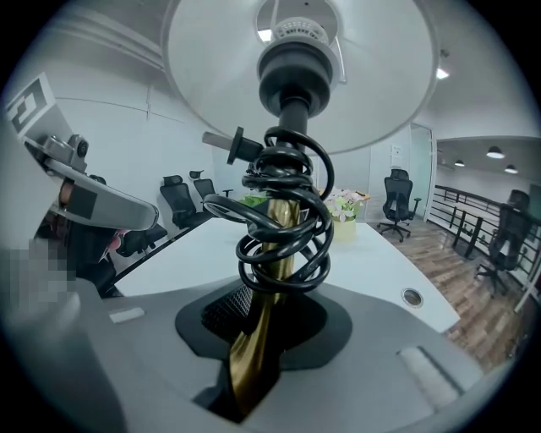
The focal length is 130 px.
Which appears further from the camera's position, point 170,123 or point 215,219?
point 170,123

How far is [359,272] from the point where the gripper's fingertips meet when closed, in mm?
300

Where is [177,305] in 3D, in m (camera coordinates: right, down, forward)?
(-0.189, 0.186, 0.192)

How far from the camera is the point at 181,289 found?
0.776 feet

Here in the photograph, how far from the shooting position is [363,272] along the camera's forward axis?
0.265 metres

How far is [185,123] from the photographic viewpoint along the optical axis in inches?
69.51

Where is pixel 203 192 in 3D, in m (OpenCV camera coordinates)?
(-1.202, -0.397, 2.133)

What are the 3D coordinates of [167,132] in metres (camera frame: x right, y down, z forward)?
(-1.607, -1.292, 1.478)

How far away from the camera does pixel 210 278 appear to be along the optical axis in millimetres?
282

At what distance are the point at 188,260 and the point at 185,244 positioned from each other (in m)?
0.119

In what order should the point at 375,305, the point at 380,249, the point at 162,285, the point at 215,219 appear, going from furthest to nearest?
the point at 215,219 > the point at 380,249 > the point at 162,285 > the point at 375,305

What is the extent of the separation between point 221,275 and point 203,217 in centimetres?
156.9

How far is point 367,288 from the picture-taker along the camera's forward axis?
8.59 inches

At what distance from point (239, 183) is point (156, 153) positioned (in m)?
1.531

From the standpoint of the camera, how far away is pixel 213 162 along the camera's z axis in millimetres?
2447

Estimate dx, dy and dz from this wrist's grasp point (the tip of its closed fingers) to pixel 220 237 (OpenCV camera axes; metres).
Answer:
(-0.193, 0.039, 0.384)

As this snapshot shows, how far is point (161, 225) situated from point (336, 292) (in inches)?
87.59

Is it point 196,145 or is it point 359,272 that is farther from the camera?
point 196,145

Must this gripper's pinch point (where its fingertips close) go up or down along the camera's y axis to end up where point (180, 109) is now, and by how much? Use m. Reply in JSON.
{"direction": "up", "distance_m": 1.889}

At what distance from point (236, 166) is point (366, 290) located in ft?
8.486

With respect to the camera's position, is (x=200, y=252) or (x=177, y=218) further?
(x=177, y=218)

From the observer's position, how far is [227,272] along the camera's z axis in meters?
0.304

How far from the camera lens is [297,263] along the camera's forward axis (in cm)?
33.3

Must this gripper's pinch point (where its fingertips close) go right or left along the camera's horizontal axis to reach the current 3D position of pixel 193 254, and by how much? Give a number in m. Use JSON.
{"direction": "left", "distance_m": 0.245}

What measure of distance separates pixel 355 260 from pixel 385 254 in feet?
0.375

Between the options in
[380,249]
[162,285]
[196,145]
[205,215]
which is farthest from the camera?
[196,145]

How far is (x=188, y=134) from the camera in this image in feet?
6.211
